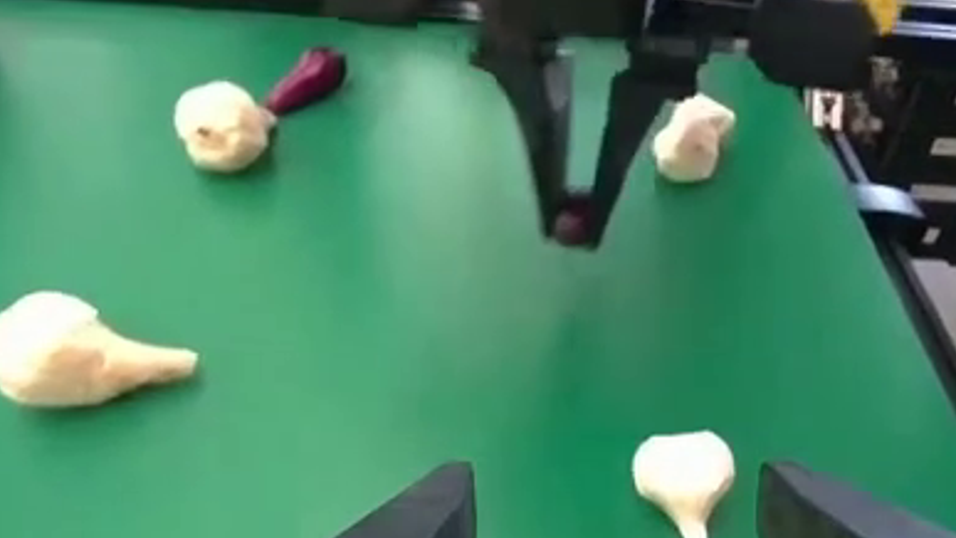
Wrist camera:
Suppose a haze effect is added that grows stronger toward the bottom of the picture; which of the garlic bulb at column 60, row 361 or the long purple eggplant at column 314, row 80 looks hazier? the garlic bulb
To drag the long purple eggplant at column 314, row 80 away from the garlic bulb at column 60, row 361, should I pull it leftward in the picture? no
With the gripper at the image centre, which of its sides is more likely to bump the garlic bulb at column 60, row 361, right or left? left
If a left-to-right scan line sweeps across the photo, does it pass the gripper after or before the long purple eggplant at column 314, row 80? after
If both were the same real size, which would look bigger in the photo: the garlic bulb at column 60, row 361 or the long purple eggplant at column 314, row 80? the garlic bulb
